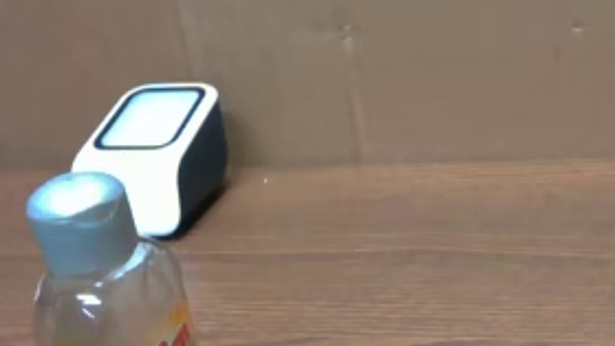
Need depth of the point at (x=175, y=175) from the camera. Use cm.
55.3 centimetres
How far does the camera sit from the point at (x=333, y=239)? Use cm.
53.5 centimetres
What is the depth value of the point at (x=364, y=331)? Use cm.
42.5 centimetres
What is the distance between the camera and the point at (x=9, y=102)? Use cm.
75.5 centimetres
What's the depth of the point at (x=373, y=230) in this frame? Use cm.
53.6 centimetres
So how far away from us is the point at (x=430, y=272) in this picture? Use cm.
47.1 centimetres
